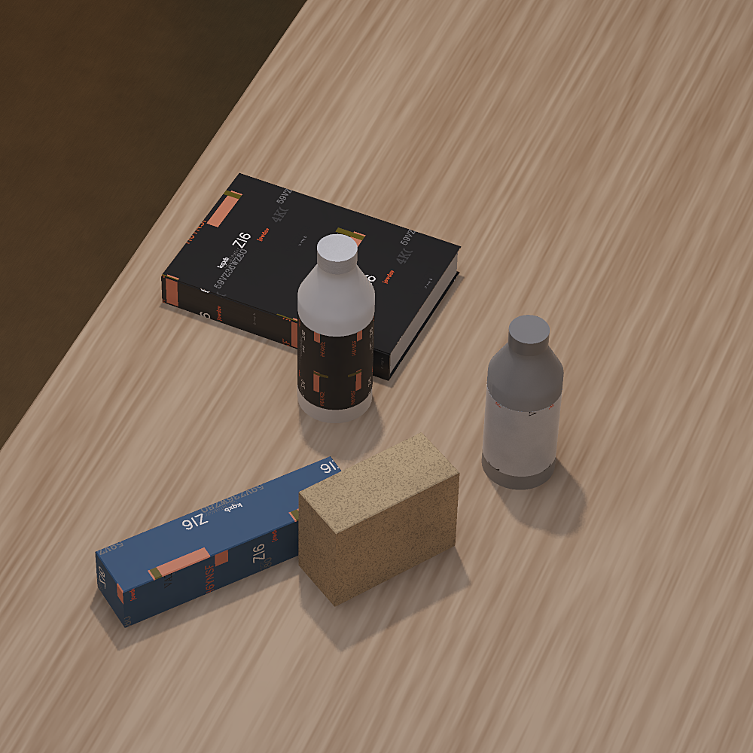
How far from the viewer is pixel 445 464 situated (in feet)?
6.994

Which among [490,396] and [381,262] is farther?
[381,262]

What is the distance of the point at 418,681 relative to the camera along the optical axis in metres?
2.095

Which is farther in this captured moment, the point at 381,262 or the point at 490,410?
the point at 381,262

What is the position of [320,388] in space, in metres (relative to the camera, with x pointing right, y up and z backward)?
(-0.043, -0.009, -2.247)

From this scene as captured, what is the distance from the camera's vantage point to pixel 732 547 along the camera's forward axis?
86.24 inches

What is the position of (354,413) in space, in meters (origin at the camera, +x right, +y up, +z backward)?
(-0.017, -0.028, -2.269)

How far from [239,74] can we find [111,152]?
0.715 feet

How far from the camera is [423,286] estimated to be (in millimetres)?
2338

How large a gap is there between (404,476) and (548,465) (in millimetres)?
147

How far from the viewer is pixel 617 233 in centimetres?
243.0

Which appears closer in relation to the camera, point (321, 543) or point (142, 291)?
point (321, 543)

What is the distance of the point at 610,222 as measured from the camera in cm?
243.9

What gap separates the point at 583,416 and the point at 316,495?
273mm

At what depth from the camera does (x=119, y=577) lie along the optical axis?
2.104 m

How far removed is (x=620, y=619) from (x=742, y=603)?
9.2cm

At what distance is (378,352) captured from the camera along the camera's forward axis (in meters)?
2.288
